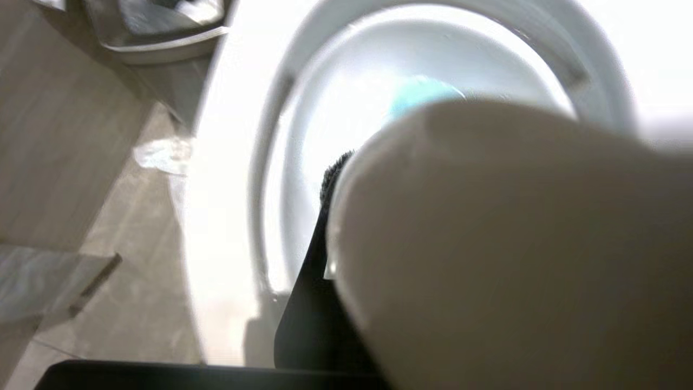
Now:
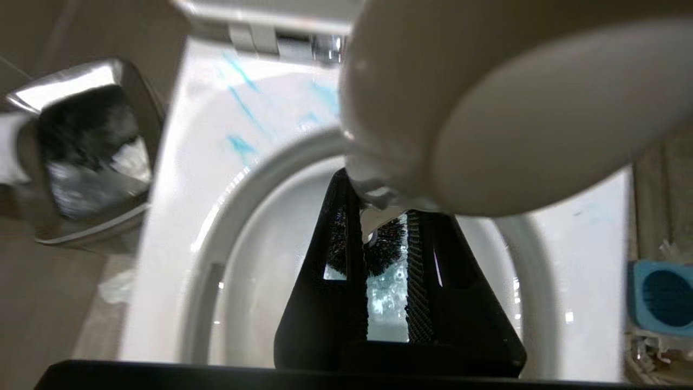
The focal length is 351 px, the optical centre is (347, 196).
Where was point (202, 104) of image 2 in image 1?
out of view
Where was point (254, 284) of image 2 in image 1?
[313, 114]
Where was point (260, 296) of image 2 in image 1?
[315, 128]
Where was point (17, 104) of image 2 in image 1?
out of view
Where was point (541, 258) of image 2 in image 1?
[615, 108]
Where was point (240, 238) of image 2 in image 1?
[312, 57]
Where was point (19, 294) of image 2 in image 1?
[67, 124]
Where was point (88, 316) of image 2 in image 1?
[120, 175]
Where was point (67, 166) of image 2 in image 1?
out of view
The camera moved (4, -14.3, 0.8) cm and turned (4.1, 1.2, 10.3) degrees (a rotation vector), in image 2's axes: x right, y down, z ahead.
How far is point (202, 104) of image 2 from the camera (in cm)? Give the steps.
Same point in image 1: out of view, so can't triangulate
Depth by eye ≈ 30.5 cm
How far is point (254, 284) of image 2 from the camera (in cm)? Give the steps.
Same point in image 1: (313, 114)
Lens distortion: small
Without the rotation = (313, 114) rotated by (-4.1, -1.2, -10.3) degrees = (294, 148)
Parallax in y = 148 - 284 = -136 px
Pixels from centre = 148 - 196 = -48 px
Depth = (focal length × move down - pixels from centre × move ahead) / parallax = (351 × (-14.3) - (-48) × 0.8) / (-136) = (-5019.3 - (-38.4)) / (-136) = -4980.9 / (-136) = 36.6 cm
